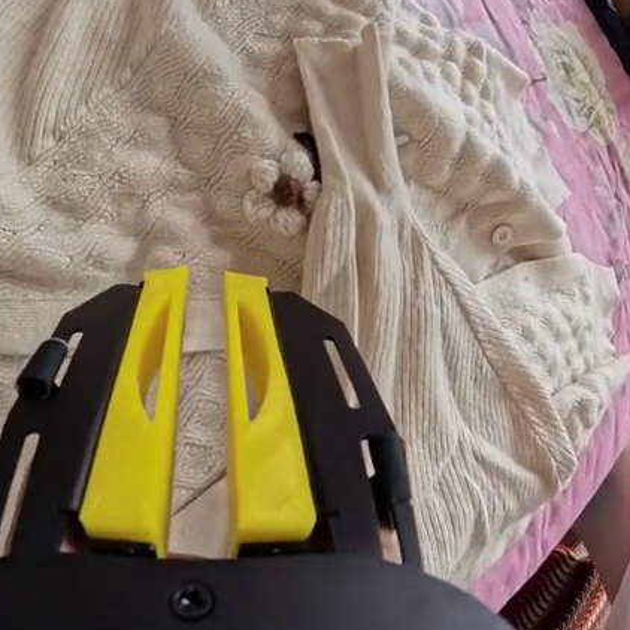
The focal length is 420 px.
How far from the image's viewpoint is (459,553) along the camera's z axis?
0.269 m

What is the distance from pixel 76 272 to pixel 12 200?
0.173ft

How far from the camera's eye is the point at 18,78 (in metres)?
0.174

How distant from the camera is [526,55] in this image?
0.424 meters

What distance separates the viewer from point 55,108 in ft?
0.607

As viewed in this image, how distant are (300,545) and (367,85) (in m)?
0.258

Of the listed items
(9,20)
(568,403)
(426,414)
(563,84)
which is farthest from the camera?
(563,84)

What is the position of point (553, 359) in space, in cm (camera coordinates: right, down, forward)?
(21.9, 4.3, 36.0)

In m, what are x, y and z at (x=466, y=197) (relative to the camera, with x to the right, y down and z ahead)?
(0.120, -0.086, 0.312)

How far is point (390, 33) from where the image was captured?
0.284 m

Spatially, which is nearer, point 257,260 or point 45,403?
point 45,403

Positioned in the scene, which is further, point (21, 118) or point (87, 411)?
point (21, 118)

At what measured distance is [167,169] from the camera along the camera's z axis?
8.55 inches

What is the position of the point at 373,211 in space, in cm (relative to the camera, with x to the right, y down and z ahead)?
(3.6, -6.0, 24.3)

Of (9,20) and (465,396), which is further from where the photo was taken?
(465,396)

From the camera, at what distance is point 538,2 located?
0.446m

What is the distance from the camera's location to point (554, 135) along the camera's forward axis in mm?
439

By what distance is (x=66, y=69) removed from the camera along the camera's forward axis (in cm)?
18.5

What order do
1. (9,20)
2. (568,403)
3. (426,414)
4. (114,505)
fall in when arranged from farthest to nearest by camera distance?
(568,403) → (426,414) → (9,20) → (114,505)

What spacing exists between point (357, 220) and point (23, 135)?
0.655 ft

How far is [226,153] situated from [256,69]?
77 mm

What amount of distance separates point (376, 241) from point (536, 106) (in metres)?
0.352

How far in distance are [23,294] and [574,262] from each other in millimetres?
457
